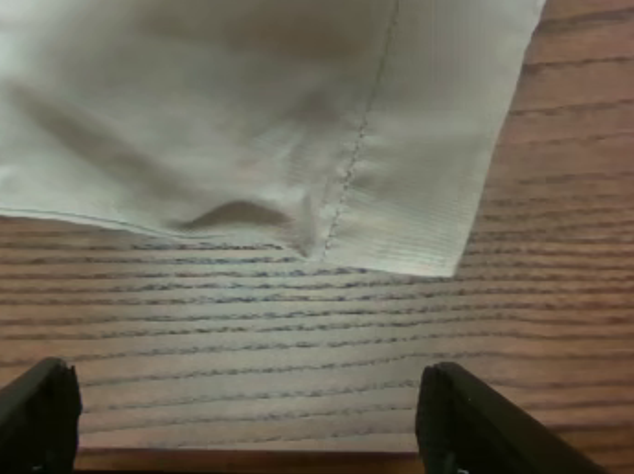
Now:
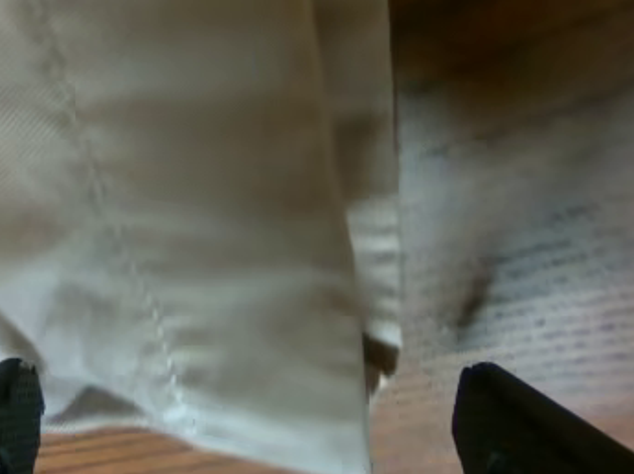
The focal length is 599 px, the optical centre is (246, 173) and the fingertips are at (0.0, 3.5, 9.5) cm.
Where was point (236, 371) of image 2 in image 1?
[397, 182]
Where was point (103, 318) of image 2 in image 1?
[326, 123]
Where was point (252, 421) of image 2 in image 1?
[393, 217]
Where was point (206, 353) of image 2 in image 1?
[382, 165]
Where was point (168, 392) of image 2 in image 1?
[340, 189]
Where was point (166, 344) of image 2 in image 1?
[356, 154]
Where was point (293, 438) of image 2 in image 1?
[419, 231]
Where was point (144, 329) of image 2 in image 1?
[347, 139]
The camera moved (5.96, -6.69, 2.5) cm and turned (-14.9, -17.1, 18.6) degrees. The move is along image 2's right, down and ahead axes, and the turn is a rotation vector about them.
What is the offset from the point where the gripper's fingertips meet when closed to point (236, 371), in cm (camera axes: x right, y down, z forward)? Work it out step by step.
In image 1: (397, 182)
Lens distortion: small
Corrected for the turn = (397, 182) rotated by (14.9, 17.1, -18.6) degrees = (585, -76)
Shift in y = -76 - 371 = -447 px
Pixels from centre = -76 - 173 = -249 px
Depth = (focal length × move down - pixels from centre × move ahead) / shift = (599 × (-6.69) - (-249) × 2.5) / (-447) = (-4007.31 - (-622.5)) / (-447) = -3384.81 / (-447) = 7.6 cm
Right of the camera = (x - centre x) × depth / focal length = (236 - 246) × 7.6 / 599 = -0.1 cm
Down from the camera = (y - centre y) × depth / focal length = (371 - 173) × 7.6 / 599 = 2.5 cm
From the fingertips = (right, down, depth) - fingertips = (-0.1, 2.5, 7.6) - (0.0, 3.5, 9.5) = (-0.1, -1.0, -1.9) cm
Between the fingers? maybe
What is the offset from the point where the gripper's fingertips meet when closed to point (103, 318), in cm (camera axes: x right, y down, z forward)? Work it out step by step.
In image 1: (326, 123)
Lens distortion: small
Corrected for the turn = (326, 123) rotated by (14.9, 17.1, -18.6) degrees = (479, -111)
Shift in y = -111 - 318 = -429 px
Pixels from centre = -111 - 173 = -284 px
Depth = (focal length × move down - pixels from centre × move ahead) / shift = (599 × (-6.69) - (-284) × 2.5) / (-429) = (-4007.31 - (-710)) / (-429) = -3297.31 / (-429) = 7.7 cm
Right of the camera = (x - centre x) × depth / focal length = (103 - 246) × 7.7 / 599 = -1.8 cm
Down from the camera = (y - centre y) × depth / focal length = (318 - 173) × 7.7 / 599 = 1.9 cm
From the fingertips = (right, down, depth) - fingertips = (-1.8, 1.9, 7.7) - (0.0, 3.5, 9.5) = (-1.8, -1.6, -1.8) cm
Between the fingers? no
